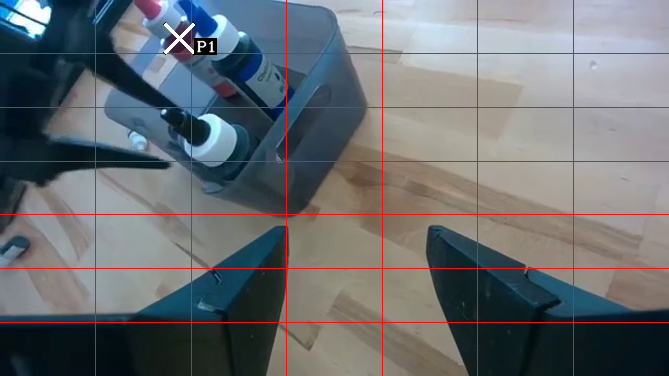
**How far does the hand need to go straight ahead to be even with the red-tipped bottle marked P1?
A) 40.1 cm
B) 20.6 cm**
B)

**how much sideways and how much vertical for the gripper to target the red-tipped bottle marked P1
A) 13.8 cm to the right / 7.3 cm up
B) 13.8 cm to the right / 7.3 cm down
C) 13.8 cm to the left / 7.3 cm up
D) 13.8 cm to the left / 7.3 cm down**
C)

